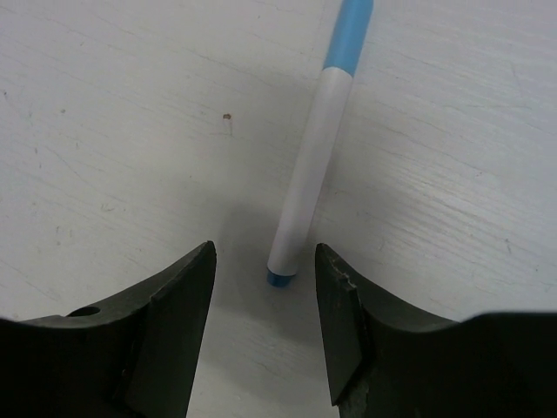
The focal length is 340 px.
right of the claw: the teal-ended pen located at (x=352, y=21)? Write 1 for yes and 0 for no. 1
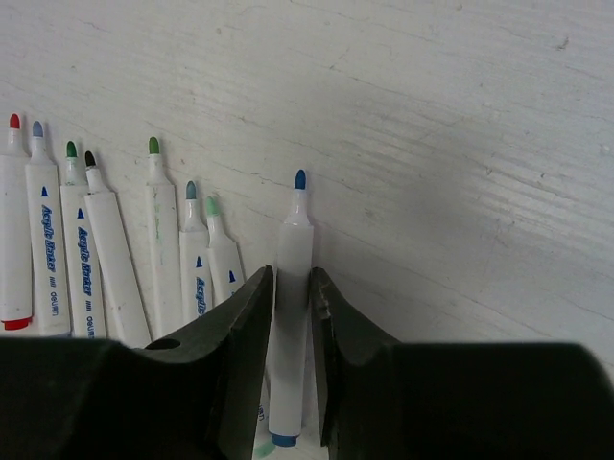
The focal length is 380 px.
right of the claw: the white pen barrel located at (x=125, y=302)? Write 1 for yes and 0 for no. 0
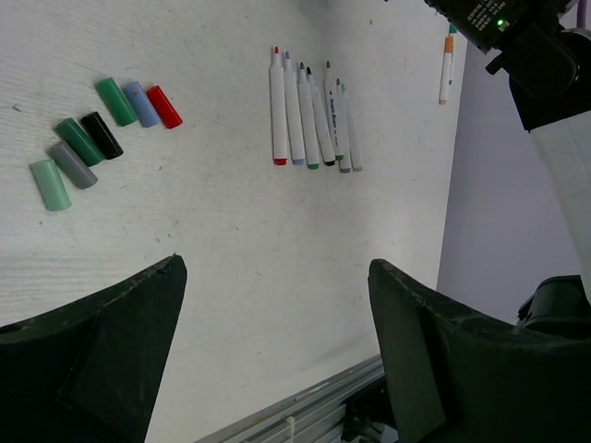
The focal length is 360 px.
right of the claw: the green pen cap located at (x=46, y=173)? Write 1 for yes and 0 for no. 0
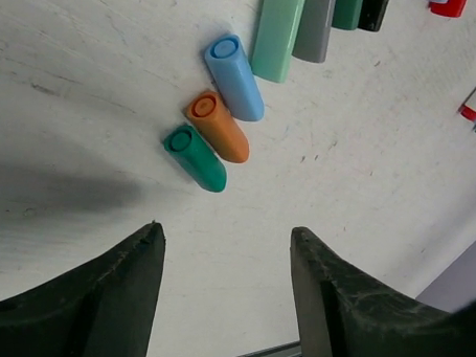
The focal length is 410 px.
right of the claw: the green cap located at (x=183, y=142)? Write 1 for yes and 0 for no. 0
